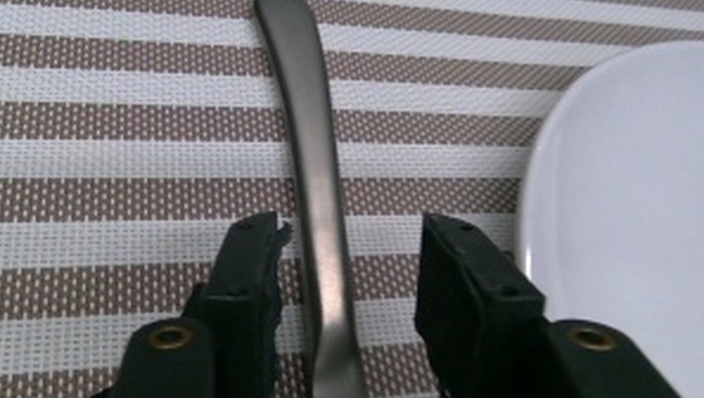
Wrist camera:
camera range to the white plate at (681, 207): 15.8 cm
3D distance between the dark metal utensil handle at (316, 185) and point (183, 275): 3.9 cm
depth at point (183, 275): 11.4 cm
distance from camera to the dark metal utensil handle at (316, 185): 13.0 cm
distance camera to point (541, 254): 12.2 cm
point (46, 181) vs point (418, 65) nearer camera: Point (46, 181)
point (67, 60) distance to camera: 13.4 cm
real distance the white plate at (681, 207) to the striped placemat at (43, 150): 17.6 cm
